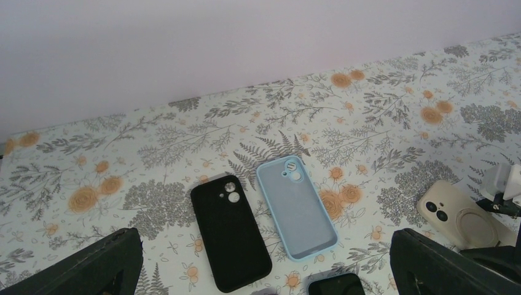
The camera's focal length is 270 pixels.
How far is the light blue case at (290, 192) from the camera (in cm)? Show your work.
True size ≈ 15.2 cm
Opposite edges: (277, 159), (316, 254)
Size in the image = sqrt((316 - 277)^2 + (254 - 159)^2) = 103 px
Distance = focal length * true size / size in the image = 270 * 15.2 / 103 = 39.8 cm
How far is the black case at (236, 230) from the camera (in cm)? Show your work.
True size ≈ 7.6 cm
Opposite edges: (203, 242), (256, 224)
Size in the image = sqrt((256 - 203)^2 + (242 - 224)^2) = 56 px
Distance = focal length * true size / size in the image = 270 * 7.6 / 56 = 36.6 cm
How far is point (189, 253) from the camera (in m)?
0.358
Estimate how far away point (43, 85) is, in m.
0.386
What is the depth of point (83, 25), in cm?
33.5
